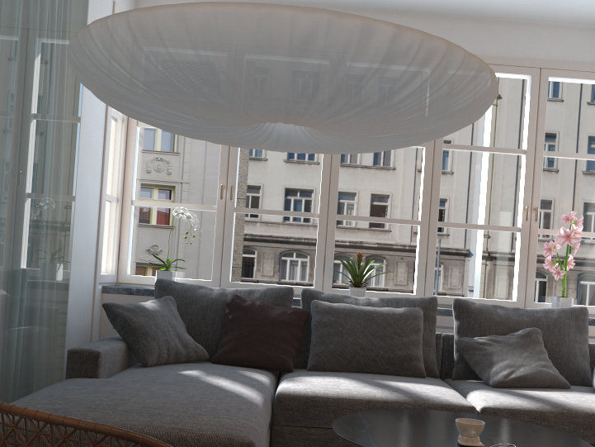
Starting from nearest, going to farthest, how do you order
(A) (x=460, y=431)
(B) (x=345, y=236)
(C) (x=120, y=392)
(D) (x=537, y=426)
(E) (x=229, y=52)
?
(E) (x=229, y=52) → (A) (x=460, y=431) → (D) (x=537, y=426) → (C) (x=120, y=392) → (B) (x=345, y=236)

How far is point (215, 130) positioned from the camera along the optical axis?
8.59 ft

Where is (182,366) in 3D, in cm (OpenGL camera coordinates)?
(-60, -75, -380)

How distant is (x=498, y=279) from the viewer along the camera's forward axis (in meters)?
53.1

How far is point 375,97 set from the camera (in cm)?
215

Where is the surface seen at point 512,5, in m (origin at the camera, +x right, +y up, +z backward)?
(1.39, 1.40, -4.77)

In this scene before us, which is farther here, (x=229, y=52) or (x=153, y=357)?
(x=153, y=357)

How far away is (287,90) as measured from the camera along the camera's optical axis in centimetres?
210

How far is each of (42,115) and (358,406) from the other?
6.55ft

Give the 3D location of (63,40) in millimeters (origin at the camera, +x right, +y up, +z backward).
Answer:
(-1149, 895, -3730)

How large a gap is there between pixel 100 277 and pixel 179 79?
8.68ft

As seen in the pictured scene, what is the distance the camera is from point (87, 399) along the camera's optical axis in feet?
8.98

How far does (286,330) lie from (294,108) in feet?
6.78

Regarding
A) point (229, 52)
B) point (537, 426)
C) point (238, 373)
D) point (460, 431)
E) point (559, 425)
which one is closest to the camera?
point (229, 52)

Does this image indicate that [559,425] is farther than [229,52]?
Yes

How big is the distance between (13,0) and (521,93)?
54.6 m

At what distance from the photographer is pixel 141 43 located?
2056 mm

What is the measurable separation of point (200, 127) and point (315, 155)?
59040 millimetres

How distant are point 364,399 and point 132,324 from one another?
129 cm

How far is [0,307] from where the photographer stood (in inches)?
122

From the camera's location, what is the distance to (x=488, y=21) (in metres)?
5.02

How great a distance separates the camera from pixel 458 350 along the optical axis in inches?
164

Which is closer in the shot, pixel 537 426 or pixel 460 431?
pixel 460 431
